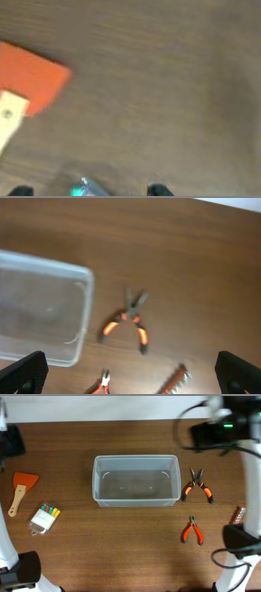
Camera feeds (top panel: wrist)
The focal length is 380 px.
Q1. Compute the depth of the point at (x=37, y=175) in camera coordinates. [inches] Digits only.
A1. 17.6

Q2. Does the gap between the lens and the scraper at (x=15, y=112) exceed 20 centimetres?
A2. Yes

